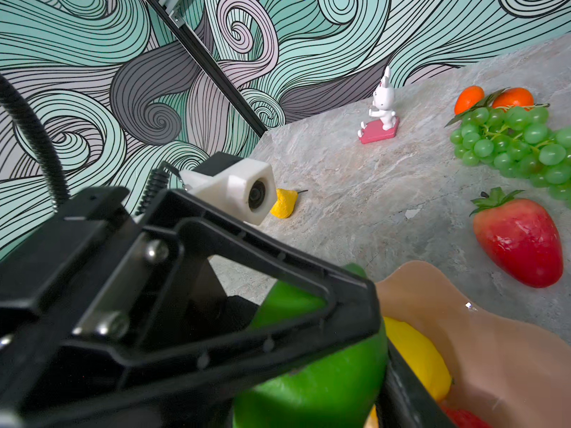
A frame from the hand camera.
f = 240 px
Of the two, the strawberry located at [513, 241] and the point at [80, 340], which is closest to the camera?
The point at [80, 340].
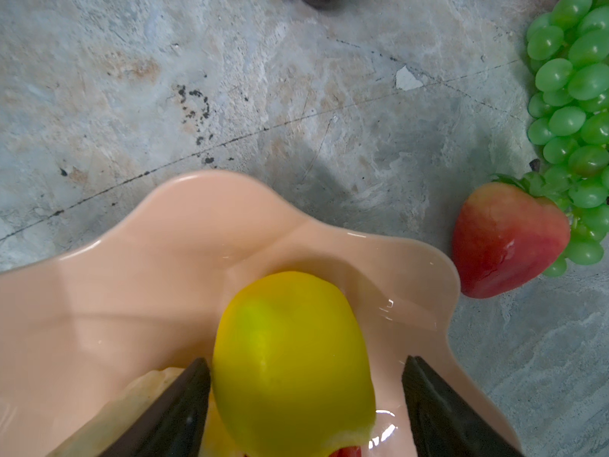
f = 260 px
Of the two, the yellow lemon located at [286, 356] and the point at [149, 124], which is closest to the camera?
The yellow lemon located at [286, 356].
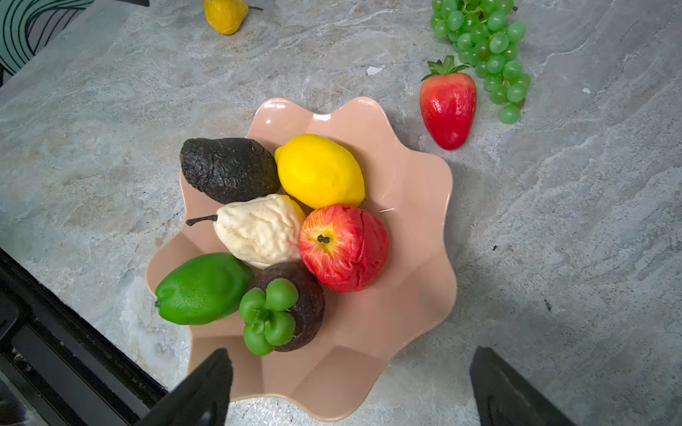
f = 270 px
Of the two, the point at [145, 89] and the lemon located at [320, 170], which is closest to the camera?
The lemon located at [320, 170].
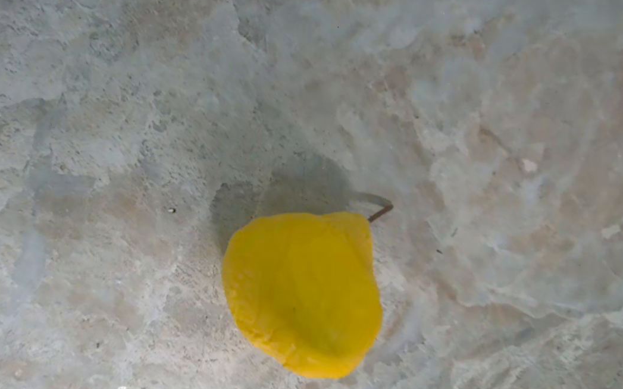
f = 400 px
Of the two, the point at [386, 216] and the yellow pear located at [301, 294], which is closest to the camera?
The yellow pear located at [301, 294].
